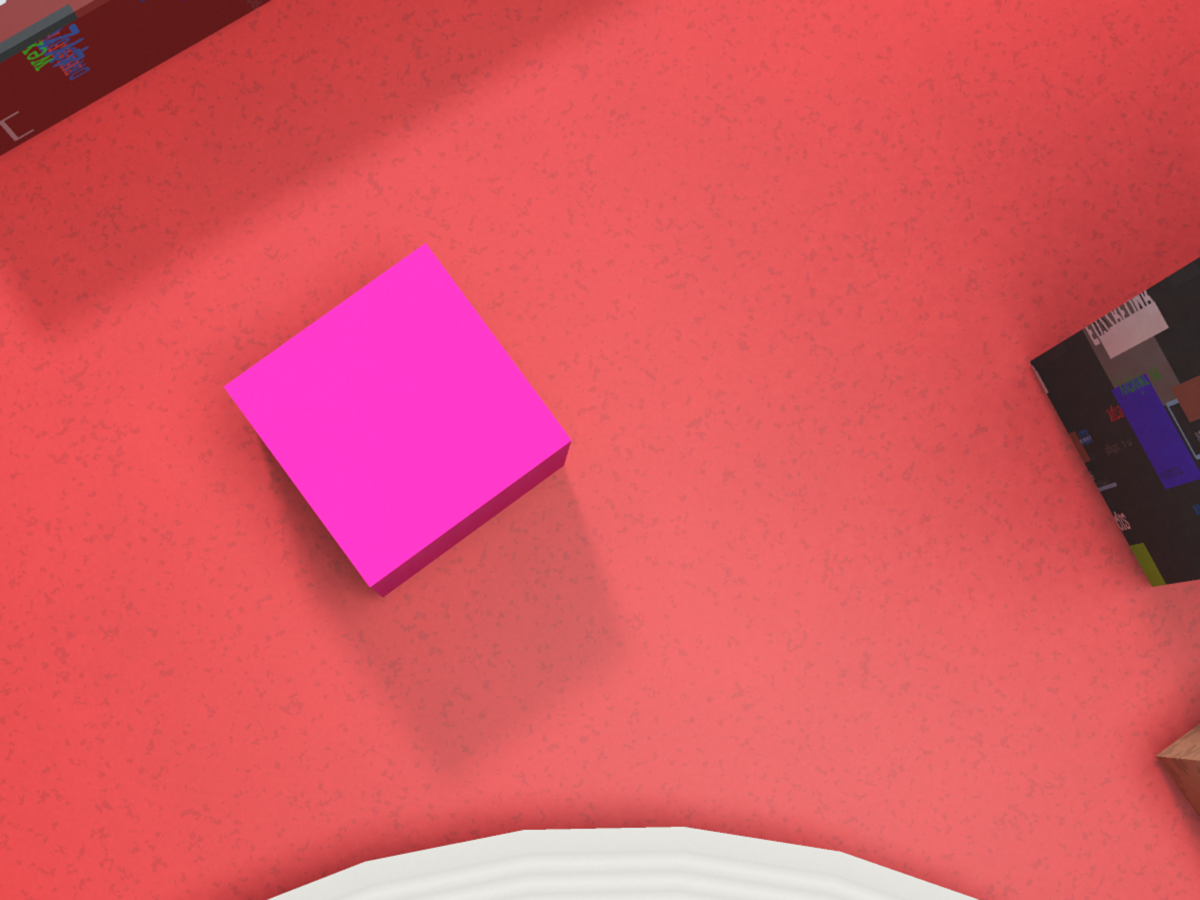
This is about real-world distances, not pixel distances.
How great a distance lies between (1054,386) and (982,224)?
0.028 metres

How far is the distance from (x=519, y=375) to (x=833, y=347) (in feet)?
0.194

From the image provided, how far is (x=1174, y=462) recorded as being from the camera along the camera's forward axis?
0.957ft

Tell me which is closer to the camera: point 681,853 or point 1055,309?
point 681,853

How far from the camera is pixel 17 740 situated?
0.318m

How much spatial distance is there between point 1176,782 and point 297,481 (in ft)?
0.452

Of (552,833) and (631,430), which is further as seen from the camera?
(631,430)

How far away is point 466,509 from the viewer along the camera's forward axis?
11.47 inches

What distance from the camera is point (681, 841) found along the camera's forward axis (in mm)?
303

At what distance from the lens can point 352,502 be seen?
29.1cm

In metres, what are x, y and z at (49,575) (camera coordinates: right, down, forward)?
(-0.081, 0.019, 0.321)

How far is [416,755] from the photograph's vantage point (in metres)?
0.321

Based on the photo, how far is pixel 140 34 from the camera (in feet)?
1.028

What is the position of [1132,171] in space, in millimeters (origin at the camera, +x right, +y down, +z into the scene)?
(82, -43, 335)

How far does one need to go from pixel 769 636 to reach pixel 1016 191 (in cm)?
7.8

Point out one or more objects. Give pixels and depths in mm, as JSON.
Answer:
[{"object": "cube", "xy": [401, 420], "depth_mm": 292}]

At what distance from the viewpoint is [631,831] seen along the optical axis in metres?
0.303
